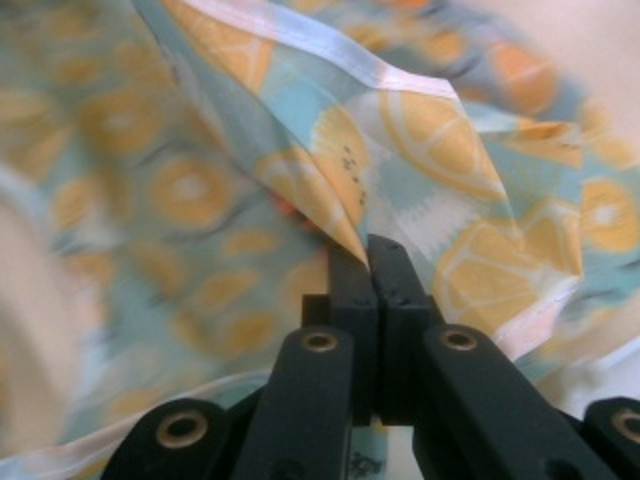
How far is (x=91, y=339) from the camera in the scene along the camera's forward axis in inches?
8.17

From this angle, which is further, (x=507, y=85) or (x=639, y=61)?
(x=639, y=61)

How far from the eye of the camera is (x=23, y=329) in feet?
0.688

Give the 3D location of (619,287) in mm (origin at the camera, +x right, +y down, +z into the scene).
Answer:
(163, 26, 235)

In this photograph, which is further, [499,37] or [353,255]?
[499,37]

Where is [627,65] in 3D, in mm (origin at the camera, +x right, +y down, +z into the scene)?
(249, -142, 350)

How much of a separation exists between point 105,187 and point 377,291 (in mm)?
212

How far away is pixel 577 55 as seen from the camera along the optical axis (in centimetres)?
35.0

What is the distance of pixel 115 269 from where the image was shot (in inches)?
8.91

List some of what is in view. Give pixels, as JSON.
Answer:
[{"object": "cloth bag", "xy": [439, 151]}]

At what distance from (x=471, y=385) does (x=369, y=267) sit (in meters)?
0.042

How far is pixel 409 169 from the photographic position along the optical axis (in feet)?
0.673

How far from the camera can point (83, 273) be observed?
22.3 centimetres

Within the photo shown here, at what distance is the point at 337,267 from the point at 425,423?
3.7 cm

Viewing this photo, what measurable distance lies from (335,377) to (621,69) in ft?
1.328

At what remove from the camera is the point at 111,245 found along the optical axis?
23.2cm

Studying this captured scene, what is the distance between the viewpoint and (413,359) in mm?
77
